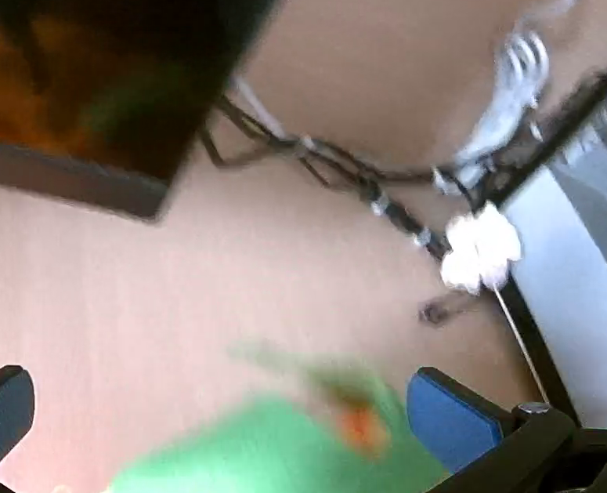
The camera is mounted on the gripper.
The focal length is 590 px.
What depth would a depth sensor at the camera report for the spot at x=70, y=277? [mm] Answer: 267 millimeters
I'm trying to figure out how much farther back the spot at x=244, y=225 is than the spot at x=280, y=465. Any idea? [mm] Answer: 100 millimeters
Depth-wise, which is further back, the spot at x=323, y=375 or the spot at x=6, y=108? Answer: the spot at x=323, y=375
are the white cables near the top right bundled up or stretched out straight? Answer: bundled up
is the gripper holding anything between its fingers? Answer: doesn't look like it
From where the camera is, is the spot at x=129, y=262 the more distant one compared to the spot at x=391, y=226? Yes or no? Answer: no
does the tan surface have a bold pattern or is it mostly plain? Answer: mostly plain
